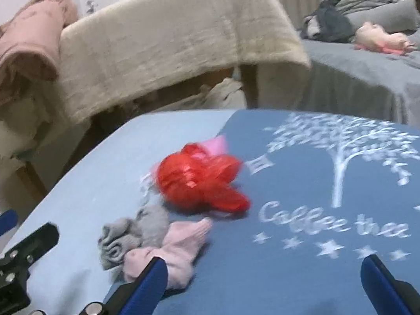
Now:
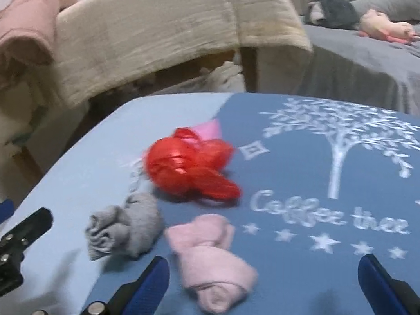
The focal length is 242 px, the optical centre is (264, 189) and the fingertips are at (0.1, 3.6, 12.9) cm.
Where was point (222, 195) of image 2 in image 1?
[231, 206]
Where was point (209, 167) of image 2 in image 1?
[218, 180]
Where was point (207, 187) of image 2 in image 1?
[217, 200]
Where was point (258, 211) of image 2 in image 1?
[266, 221]
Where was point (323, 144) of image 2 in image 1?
[325, 156]
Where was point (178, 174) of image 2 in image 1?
[189, 187]
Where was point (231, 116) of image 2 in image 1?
[236, 132]
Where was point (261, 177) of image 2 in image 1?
[267, 190]
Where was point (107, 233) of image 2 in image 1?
[119, 243]
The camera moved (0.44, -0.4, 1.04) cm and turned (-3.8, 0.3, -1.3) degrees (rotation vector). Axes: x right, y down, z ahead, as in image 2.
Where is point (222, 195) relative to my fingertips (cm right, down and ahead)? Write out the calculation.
Same point in image 1: (231, 206)
Lens distortion: small
With the camera's turn undone = (231, 206) rotated by (3.8, -0.3, 1.3) degrees = (230, 189)
Disparity in x = 230 − 222 = 8 px, too small to triangulate
Estimated depth ≈ 19.8 cm
Right of the camera = (x − centre x) × depth / focal length = (222 − 264) × 19.8 / 242 = -3.4 cm
Down from the camera = (y − centre y) × depth / focal length = (195 − 189) × 19.8 / 242 = 0.5 cm
From the fingertips = (right, down, depth) − fingertips = (-3.4, 0.5, 19.8) − (0.1, 3.6, 12.9) = (-3.5, -3.1, 6.9) cm
If I closed now, would that point be between the fingertips? no
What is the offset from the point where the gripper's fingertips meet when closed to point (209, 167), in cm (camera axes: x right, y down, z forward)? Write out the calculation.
Same point in image 1: (218, 180)
Lens distortion: small
With the camera's turn undone = (218, 180) rotated by (3.8, -0.3, 1.3) degrees = (217, 163)
Disparity in x = 217 − 209 = 8 px, too small to triangulate
Estimated depth ≈ 19.3 cm
Right of the camera = (x − centre x) × depth / focal length = (209 − 264) × 19.3 / 242 = -4.4 cm
Down from the camera = (y − centre y) × depth / focal length = (167 − 189) × 19.3 / 242 = -1.8 cm
From the fingertips = (right, down, depth) − fingertips = (-4.4, -1.8, 19.3) − (0.1, 3.6, 12.9) = (-4.5, -5.4, 6.4) cm
If I closed now, would that point be between the fingertips? no
